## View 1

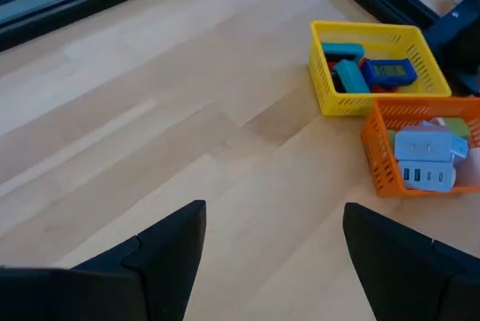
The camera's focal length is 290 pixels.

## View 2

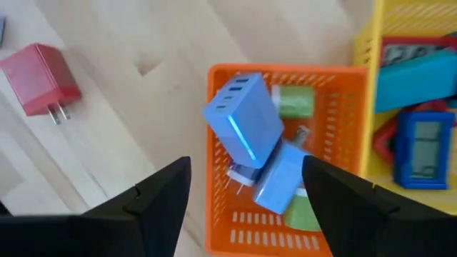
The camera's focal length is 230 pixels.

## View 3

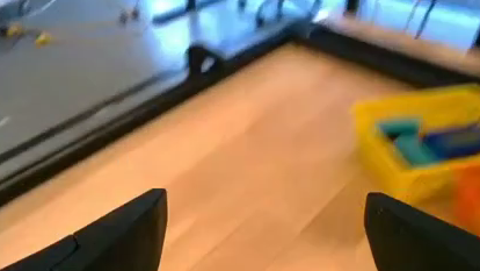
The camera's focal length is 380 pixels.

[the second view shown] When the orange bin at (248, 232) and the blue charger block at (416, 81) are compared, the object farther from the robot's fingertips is the blue charger block.
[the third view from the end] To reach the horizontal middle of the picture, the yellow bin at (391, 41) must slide left.
